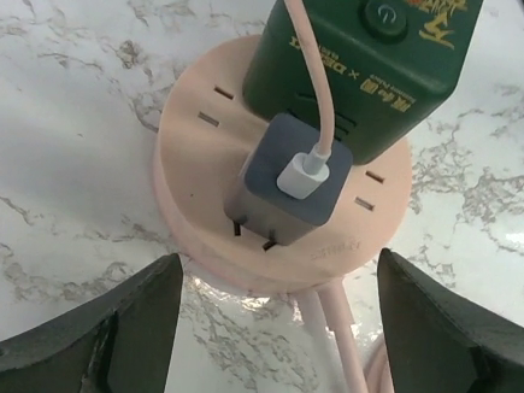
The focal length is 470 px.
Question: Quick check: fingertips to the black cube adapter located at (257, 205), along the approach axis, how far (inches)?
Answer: Approx. 0.3 inches.

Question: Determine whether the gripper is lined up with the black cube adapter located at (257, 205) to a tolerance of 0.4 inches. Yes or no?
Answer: No.

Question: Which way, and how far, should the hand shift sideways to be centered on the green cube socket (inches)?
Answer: Right 1.3 inches.

